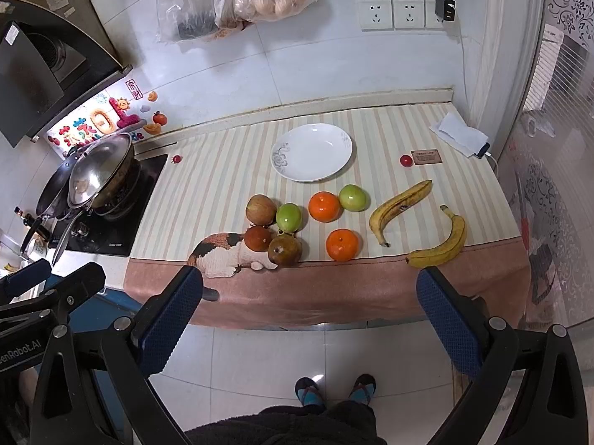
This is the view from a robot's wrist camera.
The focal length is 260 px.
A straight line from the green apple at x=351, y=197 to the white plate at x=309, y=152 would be 21.1cm long.
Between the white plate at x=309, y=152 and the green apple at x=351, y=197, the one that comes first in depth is the green apple.
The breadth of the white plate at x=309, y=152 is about 21.1cm.
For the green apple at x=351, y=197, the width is 5.9cm.
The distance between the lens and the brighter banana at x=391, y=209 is 49.7cm.
